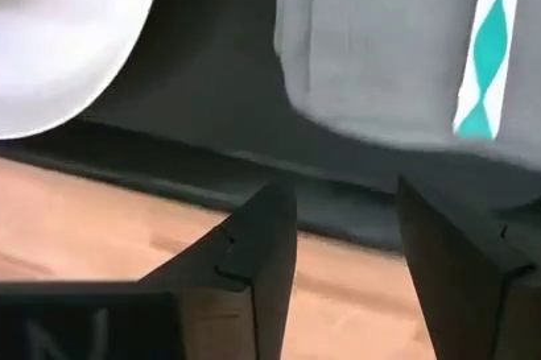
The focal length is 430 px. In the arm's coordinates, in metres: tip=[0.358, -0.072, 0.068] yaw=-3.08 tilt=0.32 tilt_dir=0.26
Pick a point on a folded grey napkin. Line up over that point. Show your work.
Folded grey napkin: pixel (475, 42)
Where the gripper would land: (394, 102)
Error right in the image ≈ 0.026 m
Error up in the image ≈ 0.025 m
Image right, in the arm's axes = (cos(yaw), sin(yaw)) = (cos(-3.08), sin(-3.08)) = (-0.998, -0.062)
Image up, in the arm's axes = (-sin(yaw), cos(yaw)) = (0.062, -0.998)
Move = error right · image right + error up · image up = 0.026 · (-0.998, -0.062) + 0.025 · (0.062, -0.998) = (-0.024, -0.027) m
New position = tip + move = (0.358, -0.072) + (-0.024, -0.027) = (0.334, -0.099) m
Length of the move = √((-0.024)² + (-0.027)²) = 0.036 m
Lined up to begin with (within 0.02 m)? 0.036 ≥ 0.02, so no
